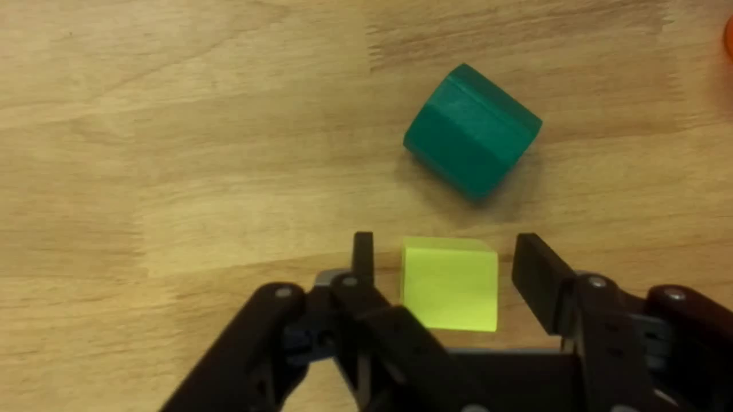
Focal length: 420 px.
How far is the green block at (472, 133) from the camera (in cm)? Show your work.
Physical size ≈ 3.7 cm
Opposite edges: (428, 100), (513, 165)
Size in the image = √((513 − 428)² + (165 − 100)²) = 107 px
Distance = focal length × physical size / size in the image = 420 × 3.7 / 107 = 14.5 cm
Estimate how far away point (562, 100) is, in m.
0.185
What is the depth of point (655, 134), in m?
0.183
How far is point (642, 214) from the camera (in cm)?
18.0
